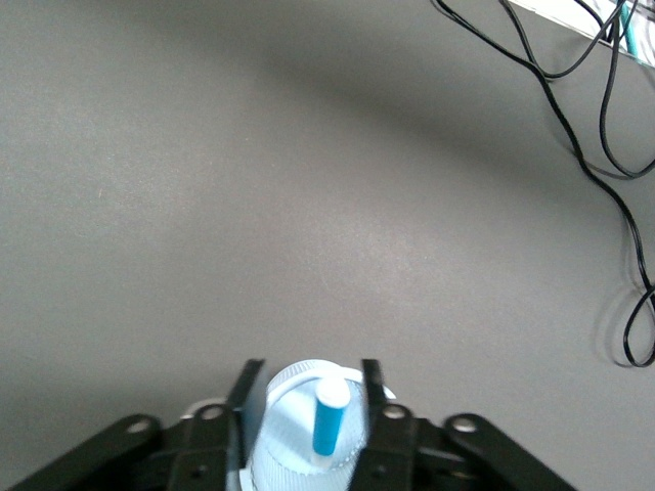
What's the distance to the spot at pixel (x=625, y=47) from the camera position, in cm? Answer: 41.2
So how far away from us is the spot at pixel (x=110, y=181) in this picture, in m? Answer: 0.299
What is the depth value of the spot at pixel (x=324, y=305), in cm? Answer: 30.7
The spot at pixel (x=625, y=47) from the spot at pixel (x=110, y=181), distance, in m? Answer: 0.516
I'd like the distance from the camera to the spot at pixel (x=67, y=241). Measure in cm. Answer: 28.6
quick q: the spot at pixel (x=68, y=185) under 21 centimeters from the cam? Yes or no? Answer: No.
